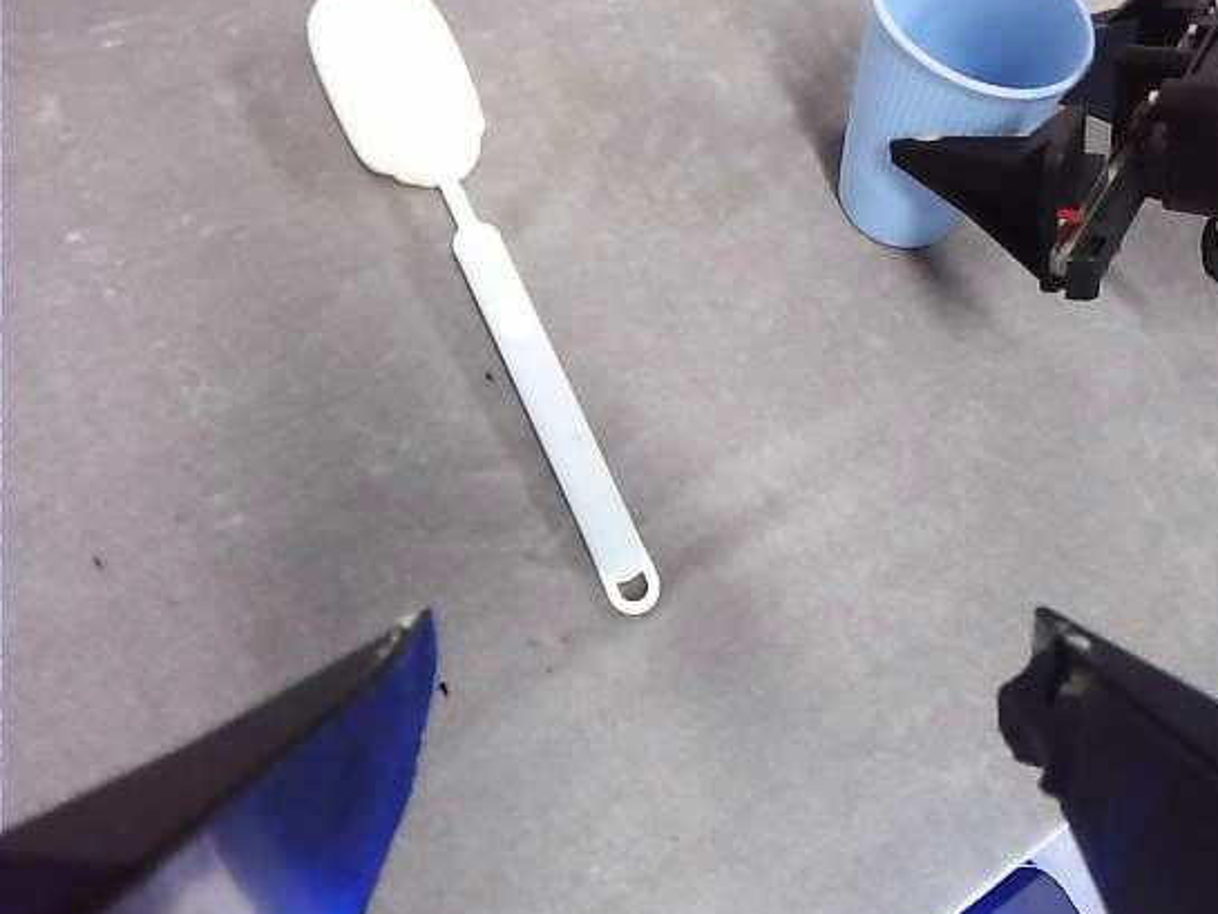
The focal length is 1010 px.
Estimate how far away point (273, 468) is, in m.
0.366
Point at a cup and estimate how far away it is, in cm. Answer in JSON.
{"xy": [975, 32], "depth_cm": 41.3}
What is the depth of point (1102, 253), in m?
0.359
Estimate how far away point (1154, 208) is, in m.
0.489
